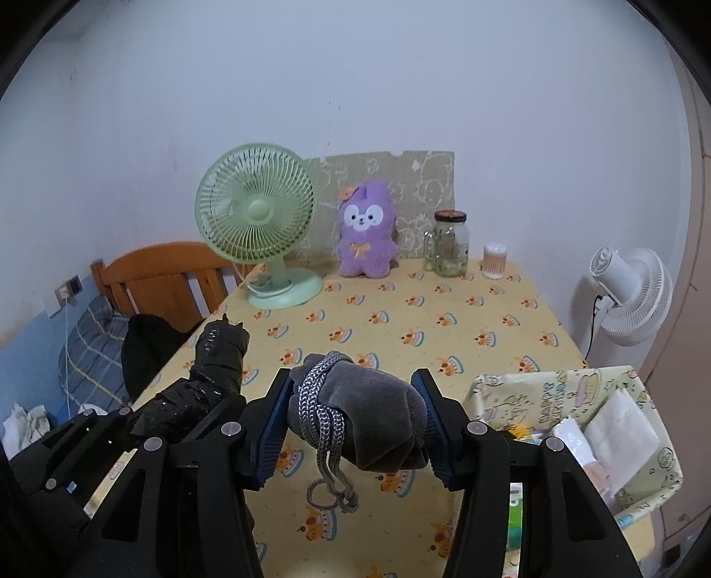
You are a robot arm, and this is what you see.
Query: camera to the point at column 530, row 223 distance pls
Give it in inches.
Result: 23 in.
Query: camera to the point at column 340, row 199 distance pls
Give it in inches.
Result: 24 in.
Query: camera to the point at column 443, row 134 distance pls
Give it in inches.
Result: 21 in.
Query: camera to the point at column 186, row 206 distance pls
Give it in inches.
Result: 27 in.
